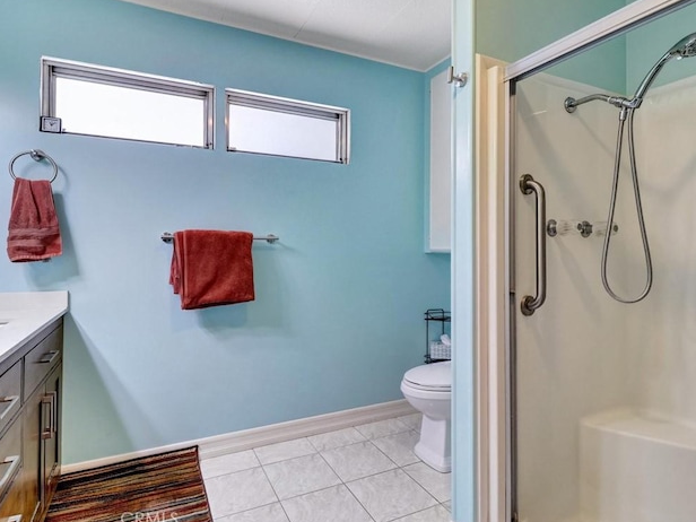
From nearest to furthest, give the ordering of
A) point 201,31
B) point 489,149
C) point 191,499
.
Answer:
point 489,149
point 191,499
point 201,31

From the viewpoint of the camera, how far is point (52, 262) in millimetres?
1862

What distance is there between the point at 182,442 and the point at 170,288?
0.84m

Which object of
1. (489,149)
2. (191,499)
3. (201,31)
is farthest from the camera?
(201,31)

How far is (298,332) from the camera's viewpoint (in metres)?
2.40

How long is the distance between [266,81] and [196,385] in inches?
69.8

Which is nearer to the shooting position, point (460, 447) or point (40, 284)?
point (460, 447)

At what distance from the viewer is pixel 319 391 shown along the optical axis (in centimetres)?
246

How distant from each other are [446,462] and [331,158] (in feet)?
6.17

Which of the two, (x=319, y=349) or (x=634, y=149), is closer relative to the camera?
(x=634, y=149)

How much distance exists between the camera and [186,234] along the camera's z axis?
6.65ft

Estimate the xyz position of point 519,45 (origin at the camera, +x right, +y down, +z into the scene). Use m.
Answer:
(0.69, -0.86, 1.58)

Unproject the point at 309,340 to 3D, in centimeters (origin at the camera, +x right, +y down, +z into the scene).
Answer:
(-24, 49, 243)

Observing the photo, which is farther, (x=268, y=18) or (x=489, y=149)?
(x=268, y=18)

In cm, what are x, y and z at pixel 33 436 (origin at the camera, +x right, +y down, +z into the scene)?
(-112, 62, 139)

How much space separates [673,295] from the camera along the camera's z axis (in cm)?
178

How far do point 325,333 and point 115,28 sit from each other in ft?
6.55

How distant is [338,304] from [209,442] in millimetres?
1067

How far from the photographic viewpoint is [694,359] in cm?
172

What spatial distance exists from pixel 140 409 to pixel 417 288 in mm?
1818

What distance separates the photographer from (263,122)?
237cm

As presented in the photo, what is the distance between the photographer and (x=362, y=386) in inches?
102

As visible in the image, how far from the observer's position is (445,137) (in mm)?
2483
